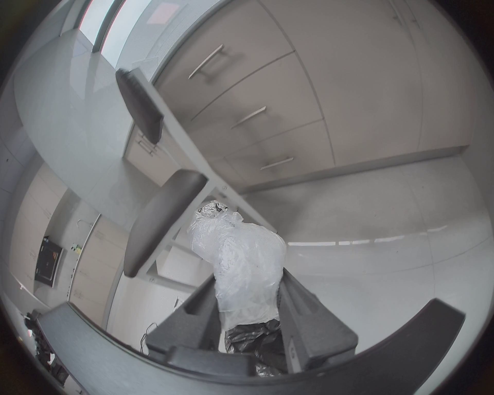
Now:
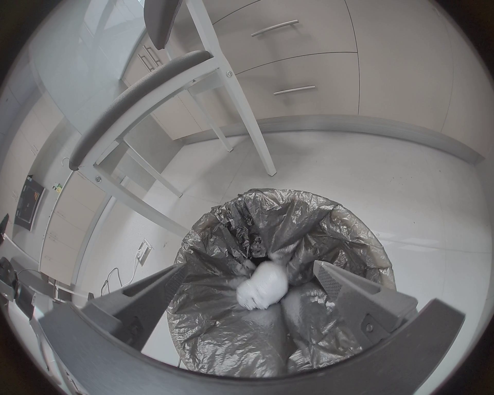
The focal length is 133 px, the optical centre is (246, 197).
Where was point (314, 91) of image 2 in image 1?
[293, 159]
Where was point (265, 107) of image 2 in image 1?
[256, 176]
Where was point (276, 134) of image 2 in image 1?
[271, 191]
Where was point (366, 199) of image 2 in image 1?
[351, 244]
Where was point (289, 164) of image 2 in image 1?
[286, 222]
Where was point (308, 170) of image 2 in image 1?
[302, 226]
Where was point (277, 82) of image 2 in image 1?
[261, 158]
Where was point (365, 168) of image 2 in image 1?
[349, 213]
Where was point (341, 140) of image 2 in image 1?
[326, 188]
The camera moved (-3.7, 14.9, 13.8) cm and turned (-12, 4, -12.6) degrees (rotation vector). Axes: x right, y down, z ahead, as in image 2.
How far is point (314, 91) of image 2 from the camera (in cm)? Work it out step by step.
Same point in image 1: (293, 159)
Lens distortion: too large to triangulate
Depth by eye: about 36.0 cm
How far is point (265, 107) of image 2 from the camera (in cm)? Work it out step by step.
Same point in image 1: (256, 176)
Lens distortion: too large to triangulate
Depth by eye: about 50.0 cm
